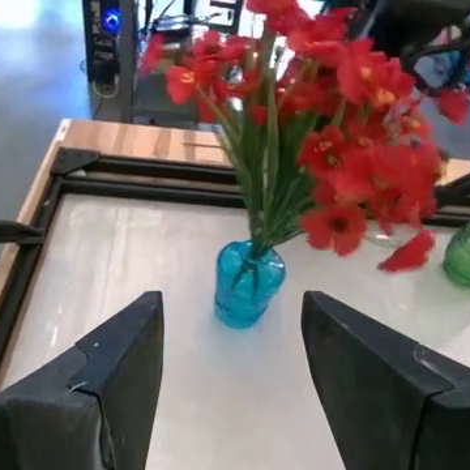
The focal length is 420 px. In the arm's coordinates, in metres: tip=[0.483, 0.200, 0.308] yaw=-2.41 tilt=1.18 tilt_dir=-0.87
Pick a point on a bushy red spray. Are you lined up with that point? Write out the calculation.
Bushy red spray: at (328, 118)
Going straight down, the gripper lands: below the picture
Error right in the picture ≈ 0.070 m
Error up in the picture ≈ 0.163 m
Picture right, in the arm's axes = (cos(yaw), sin(yaw)) = (cos(-2.41), sin(-2.41)) = (-0.744, -0.668)
Picture up, in the arm's axes = (-sin(yaw), cos(yaw)) = (0.668, -0.744)
Move = error right × picture right + error up × picture up = 0.070 × (-0.744, -0.668) + 0.163 × (0.668, -0.744) = (0.057, -0.168) m
Target = tip + move = (0.483, 0.200) + (0.057, -0.168) = (0.540, 0.032) m
Distance to move = √(0.057² + (-0.168)²) = 0.177 m
Lined up (within 0.02 m)? 0.177 ≥ 0.02, so no
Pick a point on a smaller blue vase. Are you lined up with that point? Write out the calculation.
Smaller blue vase: at (246, 282)
Going straight down, the gripper lands: below the picture
Error right in the picture ≈ 0.053 m
Error up in the picture ≈ 0.197 m
Picture right, in the arm's axes = (cos(yaw), sin(yaw)) = (cos(-2.41), sin(-2.41)) = (-0.744, -0.668)
Picture up, in the arm's axes = (-sin(yaw), cos(yaw)) = (0.668, -0.744)
Move = error right × picture right + error up × picture up = 0.053 × (-0.744, -0.668) + 0.197 × (0.668, -0.744) = (0.092, -0.182) m
Target = tip + move = (0.483, 0.200) + (0.092, -0.182) = (0.575, 0.018) m
Distance to move = √(0.092² + (-0.182)²) = 0.204 m
Lined up (within 0.02 m)? 0.204 ≥ 0.02, so no
